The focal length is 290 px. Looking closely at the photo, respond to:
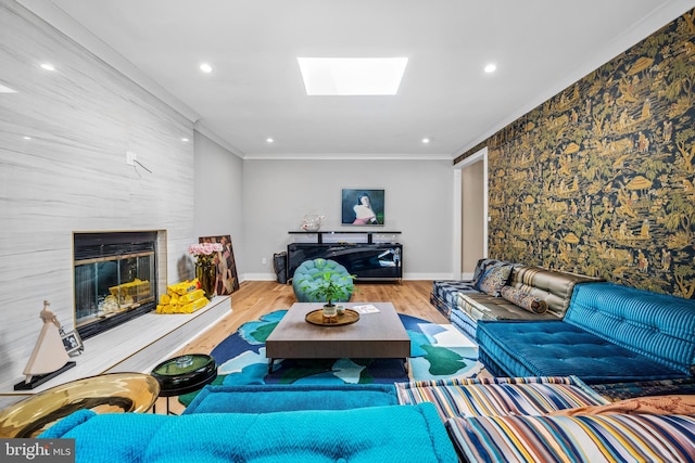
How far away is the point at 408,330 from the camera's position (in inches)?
127

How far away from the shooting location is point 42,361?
1.74 m

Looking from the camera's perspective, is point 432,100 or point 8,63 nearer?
point 8,63

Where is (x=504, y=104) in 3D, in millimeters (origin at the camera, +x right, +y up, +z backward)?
(1892, 1532, -3510)

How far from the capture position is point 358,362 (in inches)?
98.1

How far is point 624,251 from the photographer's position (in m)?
2.32

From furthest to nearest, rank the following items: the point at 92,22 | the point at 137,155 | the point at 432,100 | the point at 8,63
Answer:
the point at 432,100 → the point at 137,155 → the point at 92,22 → the point at 8,63

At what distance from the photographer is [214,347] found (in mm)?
2791

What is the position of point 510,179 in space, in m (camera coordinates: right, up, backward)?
(2.21, 0.70, -3.93)

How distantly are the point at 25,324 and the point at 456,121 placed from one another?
15.5 ft

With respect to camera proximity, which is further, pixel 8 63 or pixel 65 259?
pixel 65 259

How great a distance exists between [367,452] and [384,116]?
3854 mm

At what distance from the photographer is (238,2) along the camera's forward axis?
1.91m

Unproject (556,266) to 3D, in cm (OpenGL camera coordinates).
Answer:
(221, -37, -308)

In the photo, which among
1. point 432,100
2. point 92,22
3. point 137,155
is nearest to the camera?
point 92,22

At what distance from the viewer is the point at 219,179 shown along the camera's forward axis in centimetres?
496

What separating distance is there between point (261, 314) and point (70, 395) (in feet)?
8.60

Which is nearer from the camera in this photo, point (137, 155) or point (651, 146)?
point (651, 146)

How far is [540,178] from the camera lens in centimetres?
334

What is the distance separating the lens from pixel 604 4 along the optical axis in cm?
195

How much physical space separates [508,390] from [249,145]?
17.3 feet

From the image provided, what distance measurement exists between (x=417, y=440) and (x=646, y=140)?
2.78m

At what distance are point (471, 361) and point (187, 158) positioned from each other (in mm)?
3865
